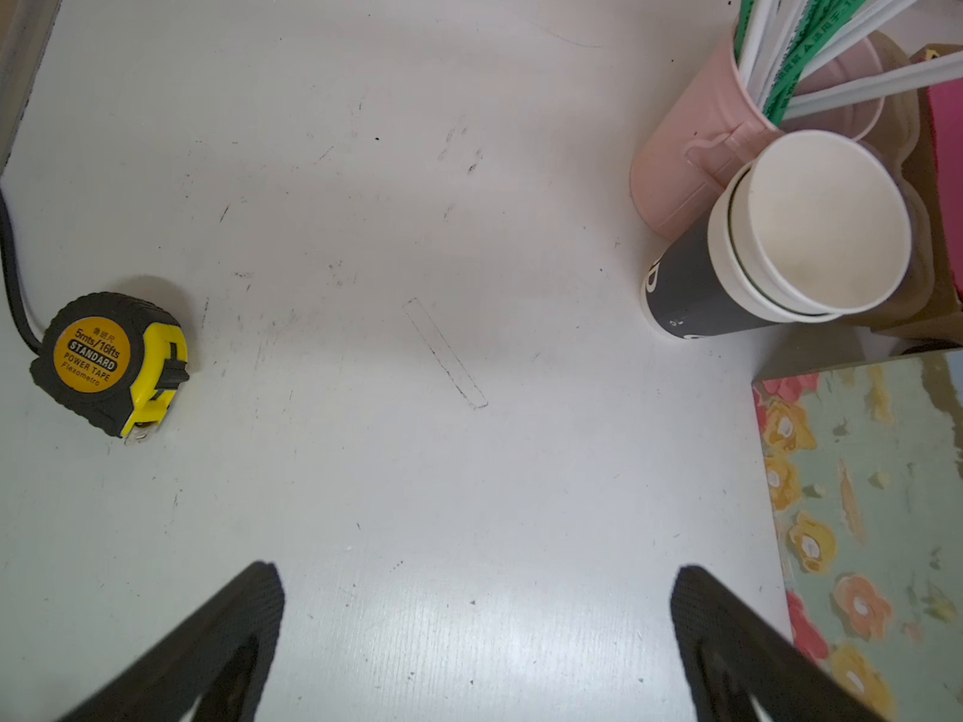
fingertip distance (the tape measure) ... 25.7cm
